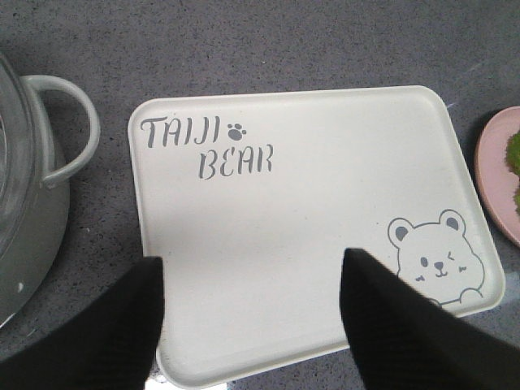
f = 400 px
Q1. Distance, please: fingertips to the tray at (257, 186). In cm, please.
A1. 28.3cm

